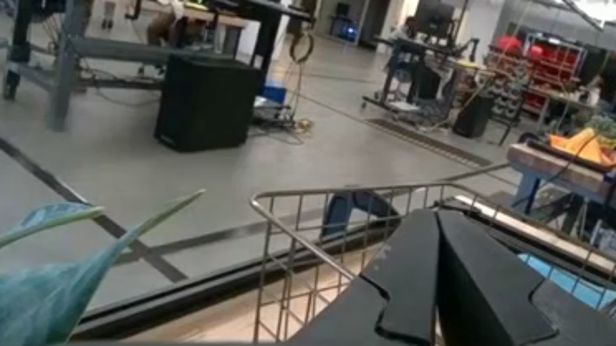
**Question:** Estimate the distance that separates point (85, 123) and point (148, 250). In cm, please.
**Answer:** Between point (85, 123) and point (148, 250), the distance is 158 cm.

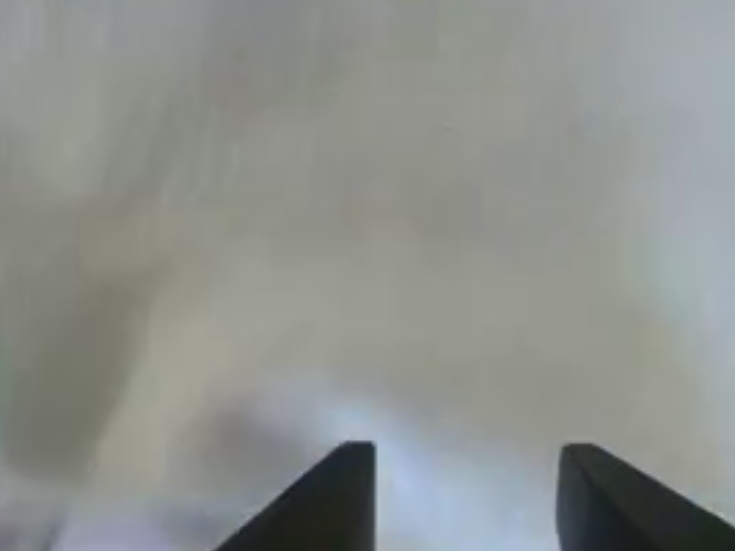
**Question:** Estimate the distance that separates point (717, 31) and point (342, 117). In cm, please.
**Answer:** Between point (717, 31) and point (342, 117), the distance is 7 cm.

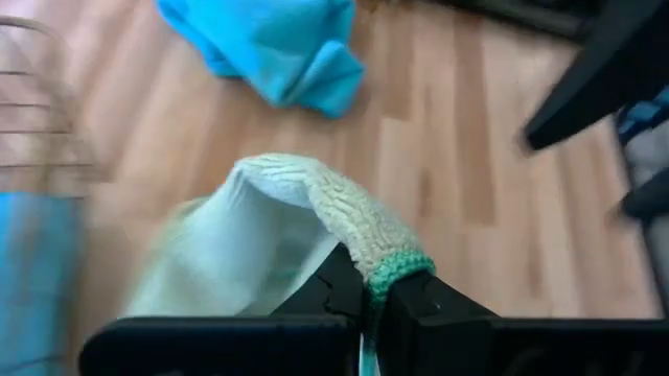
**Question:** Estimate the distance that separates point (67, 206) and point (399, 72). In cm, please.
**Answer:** Between point (67, 206) and point (399, 72), the distance is 34 cm.

